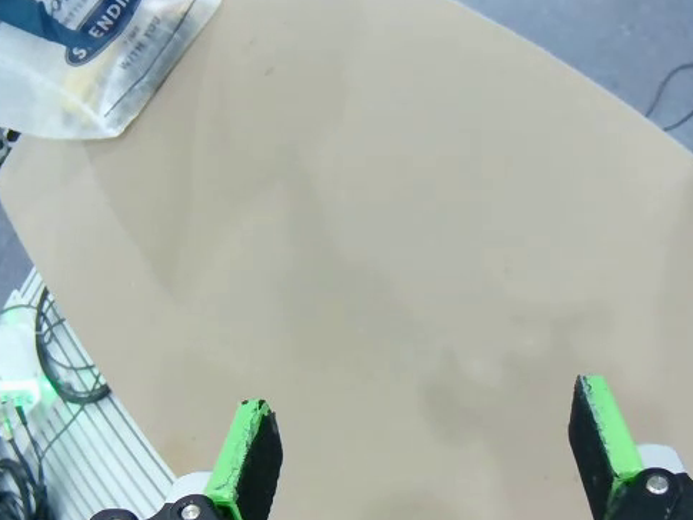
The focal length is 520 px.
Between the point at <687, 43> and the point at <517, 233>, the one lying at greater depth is the point at <687, 43>.
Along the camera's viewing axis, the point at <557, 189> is 36.4 cm out.
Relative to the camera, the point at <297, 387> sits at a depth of 40.3 cm.
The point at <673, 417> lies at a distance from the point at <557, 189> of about 18.5 cm.
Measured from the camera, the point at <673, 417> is 29.2 cm away.
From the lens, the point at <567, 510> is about 30.3 cm away.
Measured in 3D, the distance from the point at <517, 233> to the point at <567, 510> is 20.2 cm.
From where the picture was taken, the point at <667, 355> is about 30.5 cm away.
